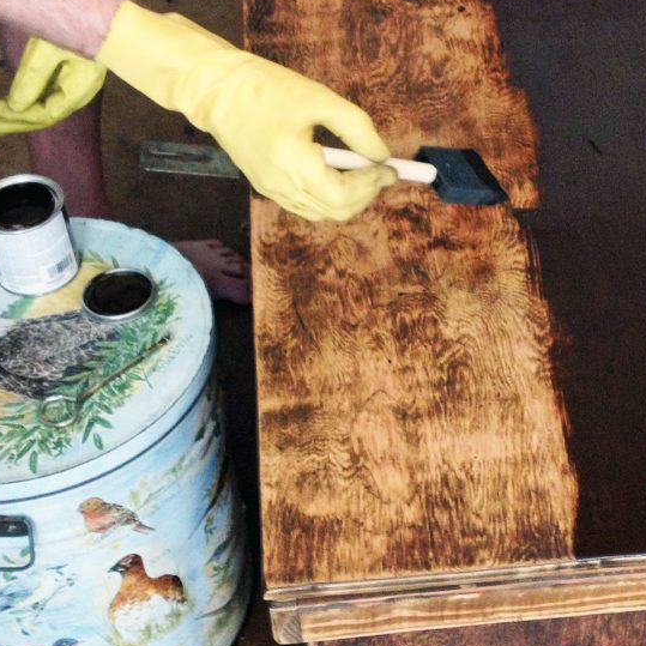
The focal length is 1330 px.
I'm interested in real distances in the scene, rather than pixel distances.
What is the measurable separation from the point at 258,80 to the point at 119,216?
0.95 metres

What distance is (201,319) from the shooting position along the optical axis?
1.41 m

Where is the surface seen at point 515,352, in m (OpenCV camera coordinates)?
(0.19, 0.03, 1.30)

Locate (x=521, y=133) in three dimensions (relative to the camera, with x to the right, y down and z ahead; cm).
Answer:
(23, -22, 156)

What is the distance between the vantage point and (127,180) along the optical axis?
2.33 m

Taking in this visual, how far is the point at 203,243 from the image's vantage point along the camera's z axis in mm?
2061

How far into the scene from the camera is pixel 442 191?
4.80 feet

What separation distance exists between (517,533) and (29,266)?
0.61 meters

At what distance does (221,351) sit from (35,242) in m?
0.65

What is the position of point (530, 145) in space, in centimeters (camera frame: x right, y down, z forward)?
(24, -21, 154)

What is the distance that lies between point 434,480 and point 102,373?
38cm

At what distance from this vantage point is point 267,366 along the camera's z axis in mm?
1318

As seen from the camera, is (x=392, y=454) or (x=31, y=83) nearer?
(x=392, y=454)

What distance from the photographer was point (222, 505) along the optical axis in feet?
5.02

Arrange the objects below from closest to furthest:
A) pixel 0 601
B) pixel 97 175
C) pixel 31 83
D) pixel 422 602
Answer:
1. pixel 422 602
2. pixel 0 601
3. pixel 31 83
4. pixel 97 175

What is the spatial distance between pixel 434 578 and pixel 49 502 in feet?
1.31

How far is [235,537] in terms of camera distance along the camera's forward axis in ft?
5.22

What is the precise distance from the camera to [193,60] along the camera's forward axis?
4.47 ft

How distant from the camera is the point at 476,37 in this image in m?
1.71

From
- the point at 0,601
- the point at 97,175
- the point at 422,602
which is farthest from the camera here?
the point at 97,175

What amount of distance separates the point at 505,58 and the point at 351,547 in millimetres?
768

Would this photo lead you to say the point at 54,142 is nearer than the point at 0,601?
No

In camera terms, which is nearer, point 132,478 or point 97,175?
point 132,478
